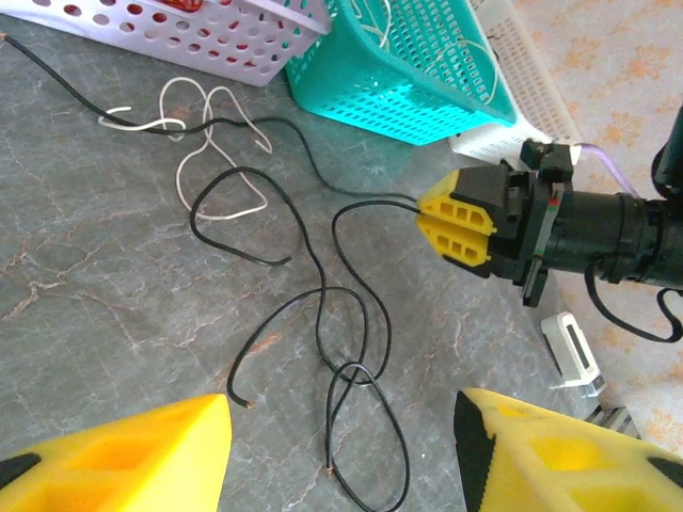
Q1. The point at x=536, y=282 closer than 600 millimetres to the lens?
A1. Yes.

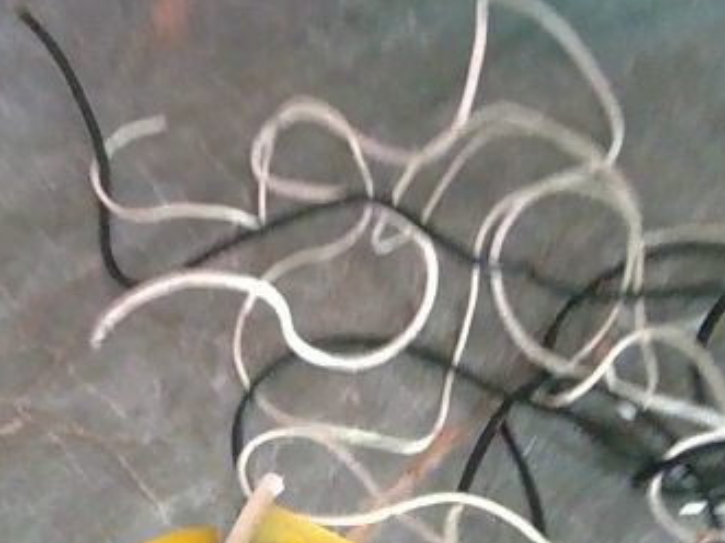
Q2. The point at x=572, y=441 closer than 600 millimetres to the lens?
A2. Yes.

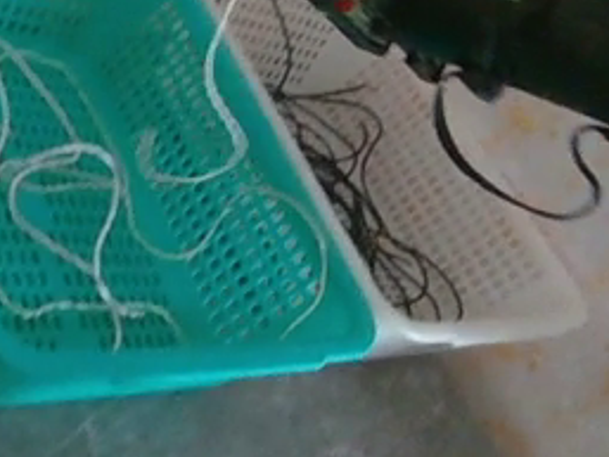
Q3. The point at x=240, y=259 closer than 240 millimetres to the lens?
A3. No.

